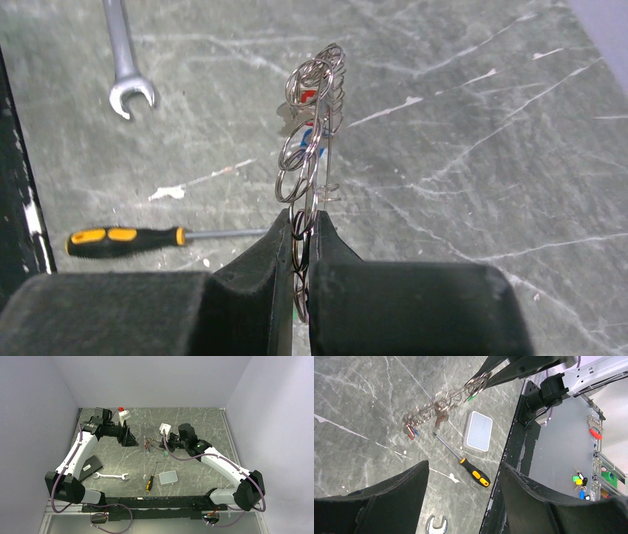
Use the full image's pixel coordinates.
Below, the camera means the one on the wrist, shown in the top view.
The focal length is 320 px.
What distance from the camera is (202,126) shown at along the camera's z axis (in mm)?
357

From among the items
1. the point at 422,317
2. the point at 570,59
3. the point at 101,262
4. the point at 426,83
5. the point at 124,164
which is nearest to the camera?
the point at 422,317

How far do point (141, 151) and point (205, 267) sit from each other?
0.143m

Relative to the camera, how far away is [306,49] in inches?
15.42

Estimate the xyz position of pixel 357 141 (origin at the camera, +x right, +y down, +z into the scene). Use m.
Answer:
(0.043, -0.041, 0.372)

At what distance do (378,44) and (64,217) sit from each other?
1.312 feet

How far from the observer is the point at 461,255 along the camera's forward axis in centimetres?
35.5

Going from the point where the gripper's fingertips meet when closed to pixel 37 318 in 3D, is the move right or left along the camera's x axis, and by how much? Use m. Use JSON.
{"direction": "left", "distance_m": 0.021}

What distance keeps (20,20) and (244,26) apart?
25.0 centimetres

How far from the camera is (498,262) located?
357 millimetres

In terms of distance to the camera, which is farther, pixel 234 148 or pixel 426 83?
pixel 426 83

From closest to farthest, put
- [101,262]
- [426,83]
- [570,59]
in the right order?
[101,262] < [426,83] < [570,59]

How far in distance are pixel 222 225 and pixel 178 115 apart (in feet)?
0.438

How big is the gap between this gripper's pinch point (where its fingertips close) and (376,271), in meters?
0.117

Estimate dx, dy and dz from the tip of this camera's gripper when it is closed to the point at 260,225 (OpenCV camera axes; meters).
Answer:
(-0.057, 0.033, 0.190)

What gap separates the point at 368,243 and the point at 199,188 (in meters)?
0.190

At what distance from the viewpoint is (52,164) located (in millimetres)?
332

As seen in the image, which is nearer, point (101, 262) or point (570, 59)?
point (101, 262)

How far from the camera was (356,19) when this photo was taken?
409 millimetres

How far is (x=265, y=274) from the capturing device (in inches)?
2.86

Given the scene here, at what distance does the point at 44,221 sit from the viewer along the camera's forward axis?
1.046 ft

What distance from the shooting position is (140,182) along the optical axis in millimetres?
337

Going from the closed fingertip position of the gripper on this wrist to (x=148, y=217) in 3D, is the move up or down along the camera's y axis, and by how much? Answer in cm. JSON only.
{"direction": "down", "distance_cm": 2.4}

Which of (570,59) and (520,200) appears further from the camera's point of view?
(570,59)

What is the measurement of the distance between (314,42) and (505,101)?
253 mm

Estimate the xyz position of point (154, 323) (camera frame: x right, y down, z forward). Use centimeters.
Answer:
(-1.6, 1.4, 3.0)

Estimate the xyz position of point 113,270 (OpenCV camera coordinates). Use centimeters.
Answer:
(-20.5, 9.3, 31.6)
